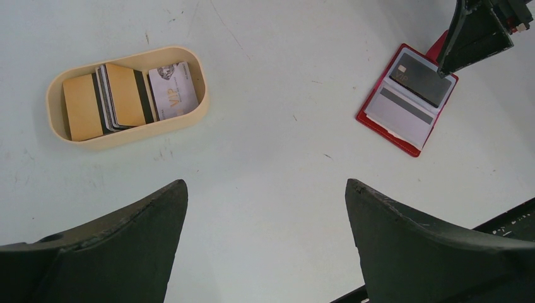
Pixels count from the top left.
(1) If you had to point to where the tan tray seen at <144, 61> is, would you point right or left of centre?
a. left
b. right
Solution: a.
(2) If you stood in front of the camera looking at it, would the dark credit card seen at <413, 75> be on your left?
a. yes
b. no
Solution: a.
